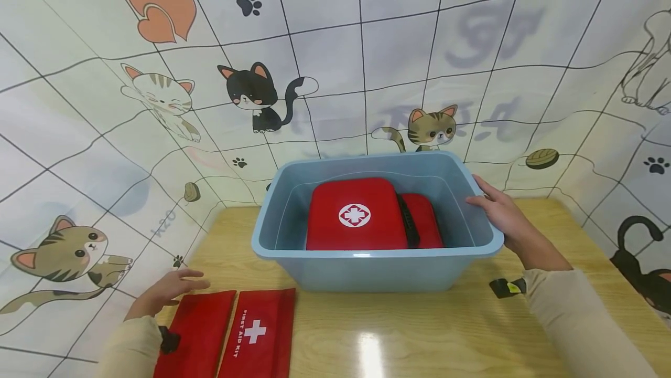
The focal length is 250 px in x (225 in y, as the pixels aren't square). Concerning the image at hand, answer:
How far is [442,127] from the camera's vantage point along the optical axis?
55.9 centimetres

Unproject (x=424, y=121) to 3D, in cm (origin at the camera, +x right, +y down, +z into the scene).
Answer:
(20.4, -16.8, 54.7)

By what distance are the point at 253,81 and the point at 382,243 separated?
1.374 ft

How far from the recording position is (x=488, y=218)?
1.276 feet

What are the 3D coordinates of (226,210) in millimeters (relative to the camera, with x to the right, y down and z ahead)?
(-337, 73, 801)

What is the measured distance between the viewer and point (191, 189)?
0.68 metres

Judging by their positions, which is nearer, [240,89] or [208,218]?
[240,89]

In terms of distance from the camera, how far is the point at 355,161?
58.9cm

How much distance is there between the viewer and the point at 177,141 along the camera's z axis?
605 millimetres

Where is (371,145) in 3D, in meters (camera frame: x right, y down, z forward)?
(0.097, -0.119, 0.599)

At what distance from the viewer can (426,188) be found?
2.034ft

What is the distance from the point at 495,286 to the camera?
0.39 m

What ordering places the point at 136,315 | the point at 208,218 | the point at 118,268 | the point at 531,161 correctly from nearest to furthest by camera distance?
the point at 136,315, the point at 118,268, the point at 531,161, the point at 208,218

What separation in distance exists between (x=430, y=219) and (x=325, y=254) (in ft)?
0.92

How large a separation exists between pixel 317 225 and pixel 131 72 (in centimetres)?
46.1

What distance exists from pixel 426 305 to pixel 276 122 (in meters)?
0.54

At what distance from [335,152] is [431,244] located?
1.038 feet

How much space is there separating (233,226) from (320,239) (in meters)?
0.38

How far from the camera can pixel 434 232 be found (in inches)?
21.20

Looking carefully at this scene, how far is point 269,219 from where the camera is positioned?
1.605 ft

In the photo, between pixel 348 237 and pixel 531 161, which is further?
pixel 531 161

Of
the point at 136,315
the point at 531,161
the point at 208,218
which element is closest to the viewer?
the point at 136,315

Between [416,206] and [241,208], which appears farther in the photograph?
[241,208]
